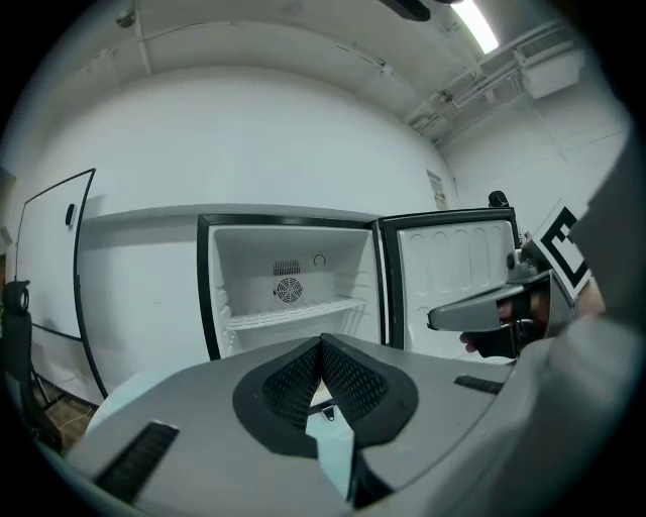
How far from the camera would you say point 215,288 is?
9.30 inches

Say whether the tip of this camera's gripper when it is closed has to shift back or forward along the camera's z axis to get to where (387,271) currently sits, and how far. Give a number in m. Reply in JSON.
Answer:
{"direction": "forward", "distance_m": 0.245}

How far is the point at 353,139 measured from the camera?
107.5 cm

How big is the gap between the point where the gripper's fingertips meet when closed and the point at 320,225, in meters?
0.253

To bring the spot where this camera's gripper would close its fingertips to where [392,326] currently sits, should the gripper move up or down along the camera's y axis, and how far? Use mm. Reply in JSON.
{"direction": "down", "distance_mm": 118}

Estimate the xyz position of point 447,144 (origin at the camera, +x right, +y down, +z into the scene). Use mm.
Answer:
(2108, -1922, 1792)

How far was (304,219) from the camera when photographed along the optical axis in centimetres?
31.6

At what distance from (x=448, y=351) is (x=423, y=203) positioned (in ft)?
4.971

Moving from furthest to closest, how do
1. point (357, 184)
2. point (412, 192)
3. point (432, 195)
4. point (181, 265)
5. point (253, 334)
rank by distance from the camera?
point (432, 195) > point (412, 192) > point (357, 184) > point (181, 265) > point (253, 334)

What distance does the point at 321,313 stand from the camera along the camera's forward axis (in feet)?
1.193

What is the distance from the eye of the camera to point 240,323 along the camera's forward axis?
0.969 feet

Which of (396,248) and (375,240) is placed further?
(375,240)

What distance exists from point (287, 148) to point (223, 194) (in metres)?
0.490

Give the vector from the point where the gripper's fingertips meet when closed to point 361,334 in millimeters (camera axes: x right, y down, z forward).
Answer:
(110, 181, 321)

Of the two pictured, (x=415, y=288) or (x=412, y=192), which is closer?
(x=415, y=288)

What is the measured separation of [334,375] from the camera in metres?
0.086

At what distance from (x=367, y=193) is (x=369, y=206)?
10.5 centimetres

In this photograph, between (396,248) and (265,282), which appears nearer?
(396,248)

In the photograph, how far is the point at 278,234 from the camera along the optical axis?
0.324 metres

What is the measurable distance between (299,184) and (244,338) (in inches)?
32.21

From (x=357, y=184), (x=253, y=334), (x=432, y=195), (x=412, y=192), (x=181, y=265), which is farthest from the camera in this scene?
(x=432, y=195)

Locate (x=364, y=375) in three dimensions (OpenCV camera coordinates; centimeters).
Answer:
(2.1, 5.9, 6.4)

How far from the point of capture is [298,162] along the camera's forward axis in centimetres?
85.6

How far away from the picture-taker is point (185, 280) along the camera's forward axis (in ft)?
2.163

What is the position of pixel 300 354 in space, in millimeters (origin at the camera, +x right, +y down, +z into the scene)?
(-14, 59, 83)

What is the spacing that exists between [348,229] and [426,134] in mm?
2782

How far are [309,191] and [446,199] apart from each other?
6.497ft
